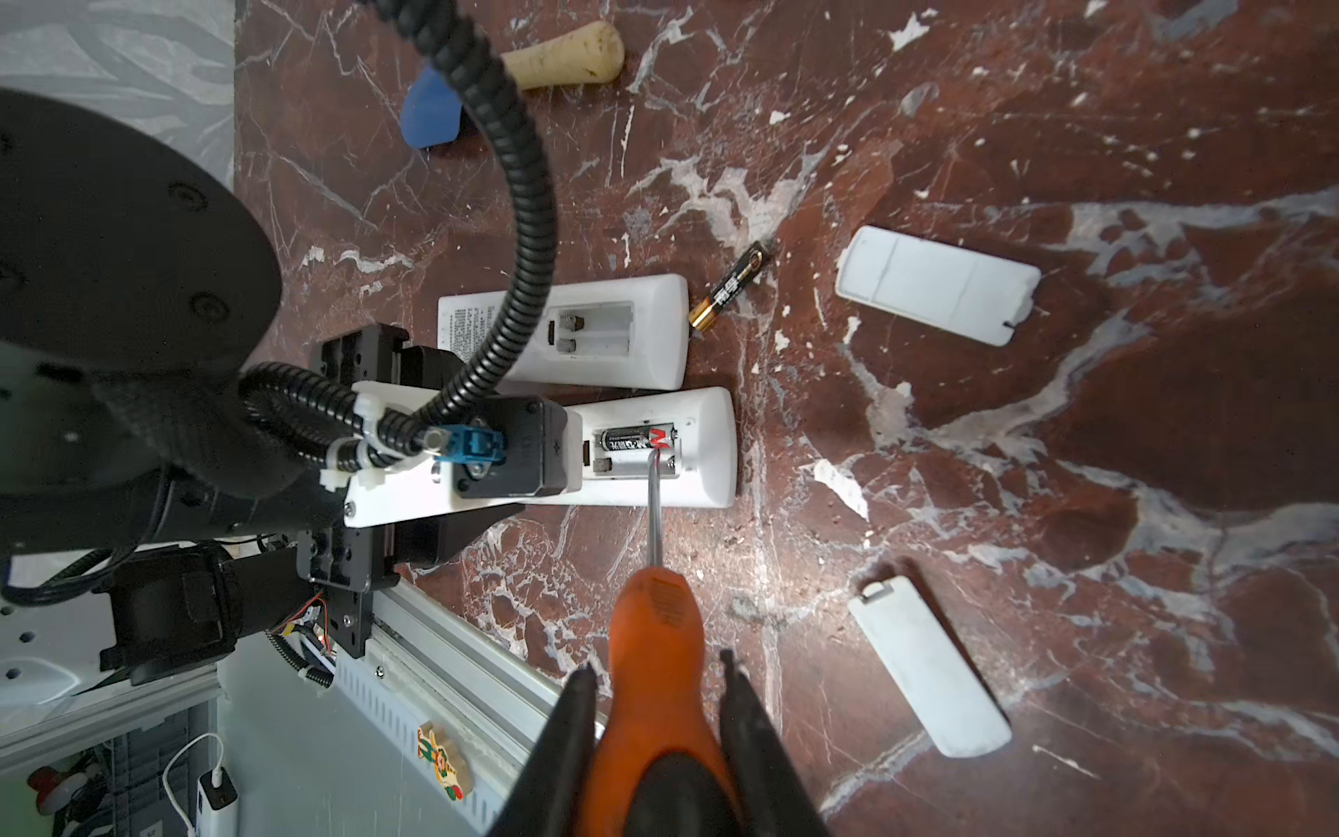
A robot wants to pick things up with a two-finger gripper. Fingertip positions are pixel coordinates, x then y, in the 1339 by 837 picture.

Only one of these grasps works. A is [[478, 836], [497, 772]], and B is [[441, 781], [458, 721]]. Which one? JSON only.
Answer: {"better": "B", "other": "misses"}

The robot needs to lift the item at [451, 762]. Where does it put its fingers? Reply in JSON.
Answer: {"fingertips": [[444, 703], [453, 802]]}

